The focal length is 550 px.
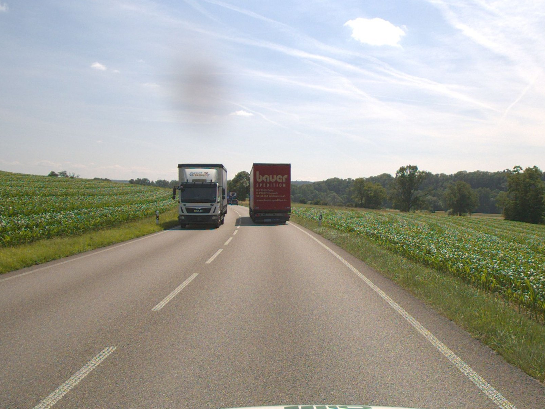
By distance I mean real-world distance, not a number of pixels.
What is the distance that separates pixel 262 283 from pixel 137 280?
99.9 inches

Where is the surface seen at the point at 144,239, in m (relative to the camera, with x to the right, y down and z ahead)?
(-5.18, 1.35, 22.51)

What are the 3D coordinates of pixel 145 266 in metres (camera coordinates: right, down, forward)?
(-2.98, 1.40, 13.16)

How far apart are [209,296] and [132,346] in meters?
3.01

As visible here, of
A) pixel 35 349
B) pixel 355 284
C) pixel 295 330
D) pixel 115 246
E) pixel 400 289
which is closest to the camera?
pixel 35 349

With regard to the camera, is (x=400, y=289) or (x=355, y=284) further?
(x=355, y=284)

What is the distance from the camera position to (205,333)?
253 inches

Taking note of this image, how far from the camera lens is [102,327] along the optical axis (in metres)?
6.86

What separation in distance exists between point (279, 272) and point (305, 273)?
1.98 feet

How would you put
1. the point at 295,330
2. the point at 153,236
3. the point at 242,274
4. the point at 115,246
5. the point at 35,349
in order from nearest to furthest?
the point at 35,349 < the point at 295,330 < the point at 242,274 < the point at 115,246 < the point at 153,236

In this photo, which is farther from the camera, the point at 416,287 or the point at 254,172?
the point at 254,172

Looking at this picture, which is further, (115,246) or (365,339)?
(115,246)

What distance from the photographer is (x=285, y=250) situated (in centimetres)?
1745

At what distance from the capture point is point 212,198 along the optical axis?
105 ft

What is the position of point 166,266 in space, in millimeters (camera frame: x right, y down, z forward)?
(-2527, 1407, 13321)

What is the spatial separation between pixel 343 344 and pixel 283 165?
30739 millimetres

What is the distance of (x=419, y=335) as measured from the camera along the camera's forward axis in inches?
250

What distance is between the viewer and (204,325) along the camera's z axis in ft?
22.5

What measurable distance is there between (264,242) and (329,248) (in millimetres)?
3183

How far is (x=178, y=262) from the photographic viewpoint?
14.1 meters

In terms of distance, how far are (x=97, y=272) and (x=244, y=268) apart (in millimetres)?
3184

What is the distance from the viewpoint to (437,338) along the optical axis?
618cm

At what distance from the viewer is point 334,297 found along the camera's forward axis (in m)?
8.88
